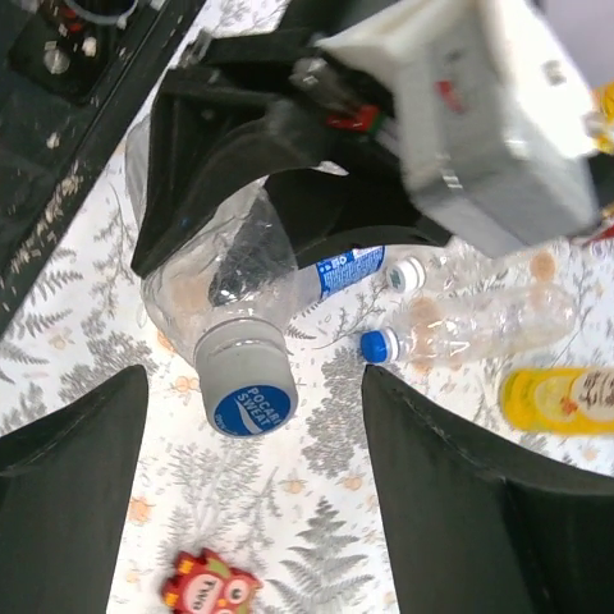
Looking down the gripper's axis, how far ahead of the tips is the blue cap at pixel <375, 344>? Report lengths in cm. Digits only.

18.9

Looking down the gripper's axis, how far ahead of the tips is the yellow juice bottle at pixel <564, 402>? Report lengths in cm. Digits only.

15.0

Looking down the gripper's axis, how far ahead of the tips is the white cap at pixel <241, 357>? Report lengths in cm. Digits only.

0.8

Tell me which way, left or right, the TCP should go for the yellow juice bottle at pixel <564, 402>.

right

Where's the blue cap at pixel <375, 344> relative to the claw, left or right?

right

